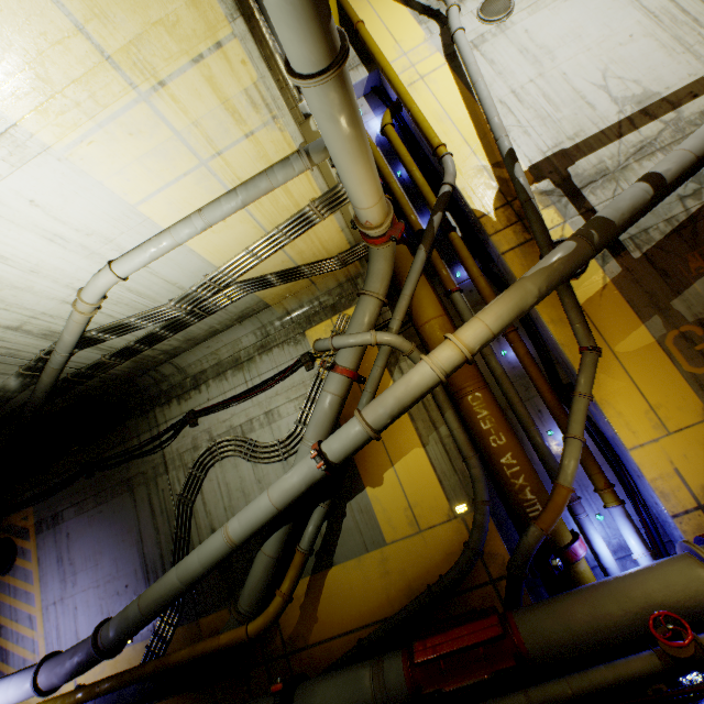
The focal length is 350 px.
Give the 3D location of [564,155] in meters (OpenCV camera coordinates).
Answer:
(4.27, -3.94, 7.06)

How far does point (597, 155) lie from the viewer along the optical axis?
6883 millimetres

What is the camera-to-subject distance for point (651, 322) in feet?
19.7

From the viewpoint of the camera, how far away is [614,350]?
6.05 m

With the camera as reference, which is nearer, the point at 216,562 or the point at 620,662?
the point at 620,662

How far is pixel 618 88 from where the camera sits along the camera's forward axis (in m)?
7.07

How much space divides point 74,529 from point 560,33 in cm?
1566

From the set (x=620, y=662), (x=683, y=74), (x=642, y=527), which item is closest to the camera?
(x=620, y=662)

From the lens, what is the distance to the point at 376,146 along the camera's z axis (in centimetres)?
888

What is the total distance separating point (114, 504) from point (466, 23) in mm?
14001

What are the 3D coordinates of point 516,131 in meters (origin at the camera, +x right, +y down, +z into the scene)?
(3.49, -4.67, 7.46)

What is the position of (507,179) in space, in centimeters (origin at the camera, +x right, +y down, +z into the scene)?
(321, -356, 727)

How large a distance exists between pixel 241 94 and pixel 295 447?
19.1 ft

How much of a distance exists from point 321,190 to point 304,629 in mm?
7539

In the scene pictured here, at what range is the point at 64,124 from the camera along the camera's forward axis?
3328mm

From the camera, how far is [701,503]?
5.29 m

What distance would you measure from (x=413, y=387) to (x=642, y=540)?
4.15m

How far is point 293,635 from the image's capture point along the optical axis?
6410mm

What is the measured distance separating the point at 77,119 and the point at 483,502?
711 cm

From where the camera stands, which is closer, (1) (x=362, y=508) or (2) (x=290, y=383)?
(1) (x=362, y=508)

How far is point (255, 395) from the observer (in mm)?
7652

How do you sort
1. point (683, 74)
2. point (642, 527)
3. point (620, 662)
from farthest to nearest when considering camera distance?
point (683, 74) > point (642, 527) > point (620, 662)

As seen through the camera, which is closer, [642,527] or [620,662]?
[620,662]
